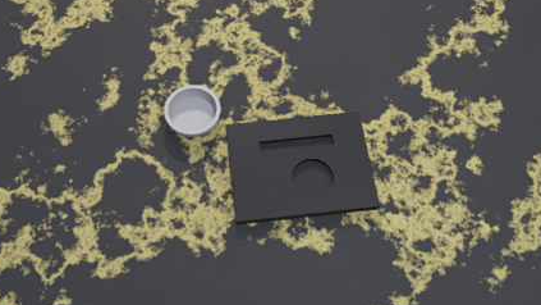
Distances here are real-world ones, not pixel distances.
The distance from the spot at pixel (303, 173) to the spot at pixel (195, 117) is 126mm.
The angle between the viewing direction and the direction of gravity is 25°.
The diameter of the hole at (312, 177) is 40mm.
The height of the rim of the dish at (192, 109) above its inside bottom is 13mm.
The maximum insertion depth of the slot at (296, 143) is 5mm.
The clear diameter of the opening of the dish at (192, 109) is 49mm.
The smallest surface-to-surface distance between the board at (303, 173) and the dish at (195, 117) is 9mm.
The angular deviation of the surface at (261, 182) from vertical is 90°.
